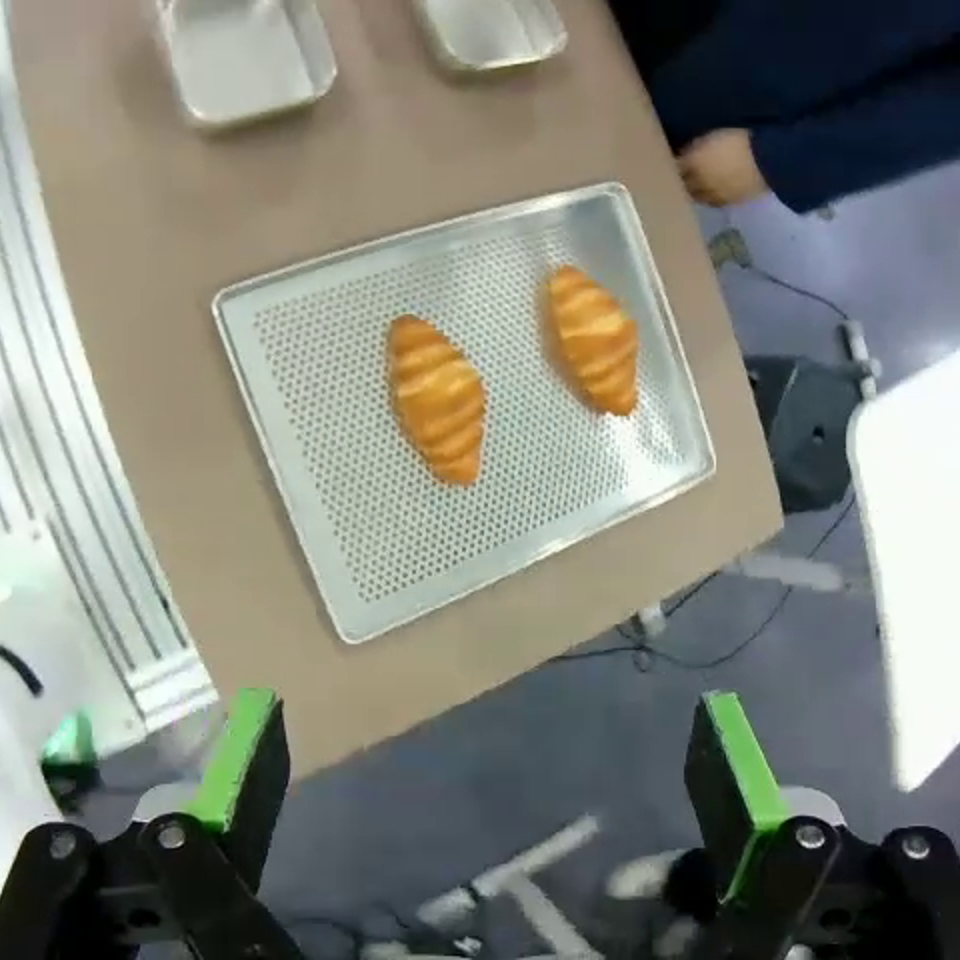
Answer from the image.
- Check the length of the croissant @ (437, 389).
A) 8.3 centimetres B) 13.4 centimetres C) 34.7 centimetres D) 21.5 centimetres
- B
- How wide is the croissant @ (437, 389) from the gripper's point of view?
A) 7.2 centimetres B) 2.5 centimetres C) 12.4 centimetres D) 4.2 centimetres
- A
- What's the straight distance from the tray @ (397, 541) over to the croissant @ (437, 389)?
A) 96.7 centimetres B) 25.7 centimetres C) 49.9 centimetres D) 13.3 centimetres
- D
